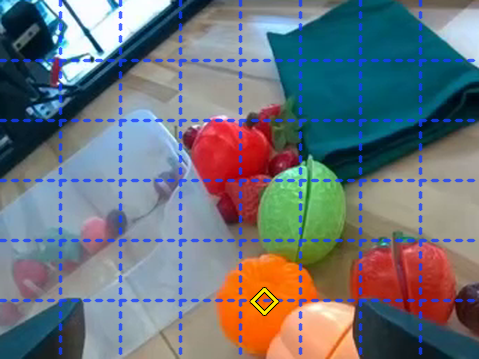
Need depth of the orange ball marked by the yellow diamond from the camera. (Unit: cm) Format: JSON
{"value_cm": 22.3}
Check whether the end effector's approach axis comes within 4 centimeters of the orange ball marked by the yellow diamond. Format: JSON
{"value": false}
